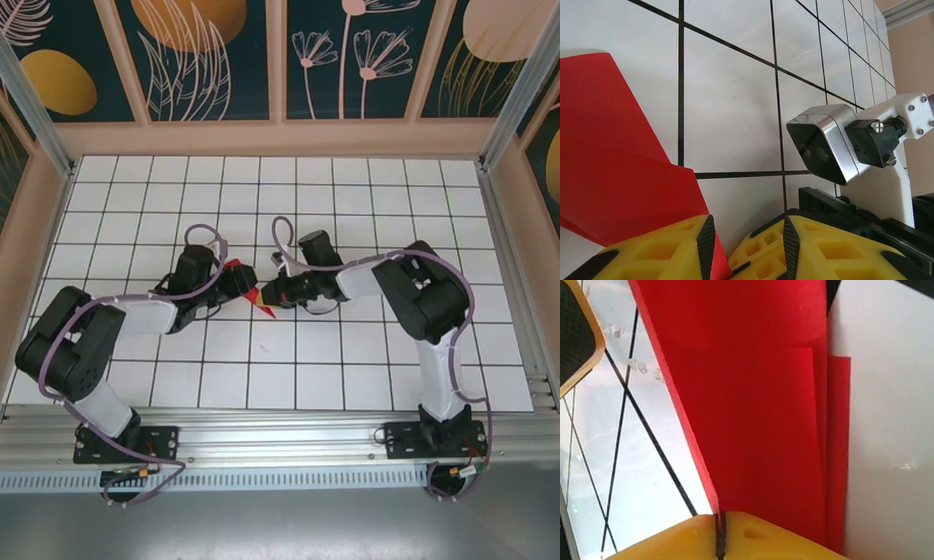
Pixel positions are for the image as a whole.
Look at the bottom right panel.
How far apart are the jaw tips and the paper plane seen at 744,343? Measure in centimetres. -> I'd put it at 4.5 cm.
